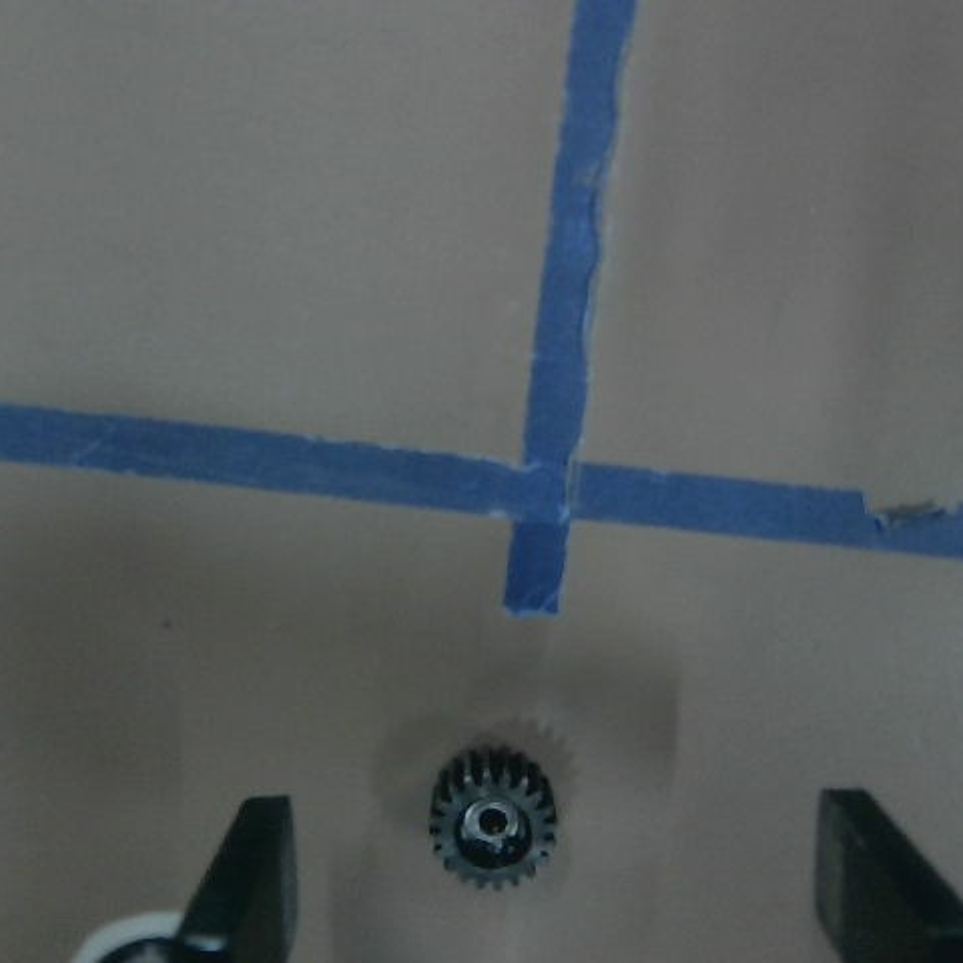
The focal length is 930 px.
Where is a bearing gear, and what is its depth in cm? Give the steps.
Location: (494, 817)
Opposite edges: (493, 749), (493, 887)
Size in pixels = 887 - 749 = 138 px
Actual size ≈ 2.3 cm
Depth = focal length · actual size / size in pixels = 930 · 2.3 / 138 = 15.5 cm
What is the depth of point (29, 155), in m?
0.15
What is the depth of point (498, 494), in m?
0.16
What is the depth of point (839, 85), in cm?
15.1
